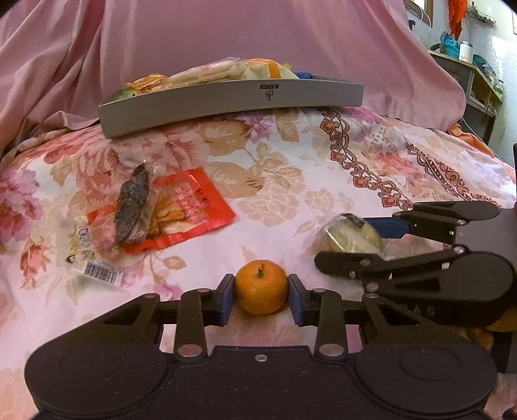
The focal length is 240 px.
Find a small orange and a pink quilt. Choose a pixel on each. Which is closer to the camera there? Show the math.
Small orange: at (261, 282), depth ≈ 13.6 cm
Pink quilt: at (286, 169), depth ≈ 26.9 cm
Depths: 13.6 < 26.9
Answer: small orange
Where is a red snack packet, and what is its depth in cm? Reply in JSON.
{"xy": [189, 209], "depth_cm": 21.2}
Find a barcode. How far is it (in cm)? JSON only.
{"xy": [103, 273], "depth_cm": 15.0}
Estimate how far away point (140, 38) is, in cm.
30.6
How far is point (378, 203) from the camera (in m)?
0.249
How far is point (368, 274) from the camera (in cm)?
12.5
